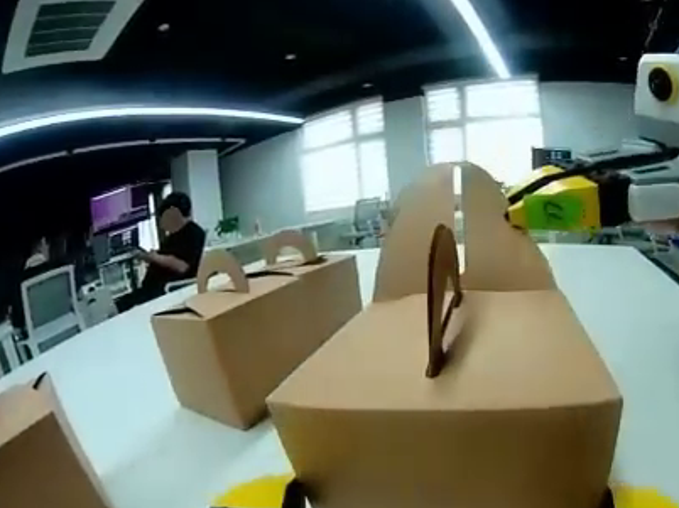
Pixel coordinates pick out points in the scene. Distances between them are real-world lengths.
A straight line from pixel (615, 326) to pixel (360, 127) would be 17.8 feet long.
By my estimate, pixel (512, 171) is 14.1 feet from the camera.
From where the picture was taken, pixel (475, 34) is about 9.2 feet away.
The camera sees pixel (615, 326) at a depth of 0.9 feet.
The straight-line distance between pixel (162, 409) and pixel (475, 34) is 12.0 feet.
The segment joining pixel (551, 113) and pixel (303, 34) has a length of 10.5 feet.
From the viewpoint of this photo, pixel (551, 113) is 12.6 feet away.
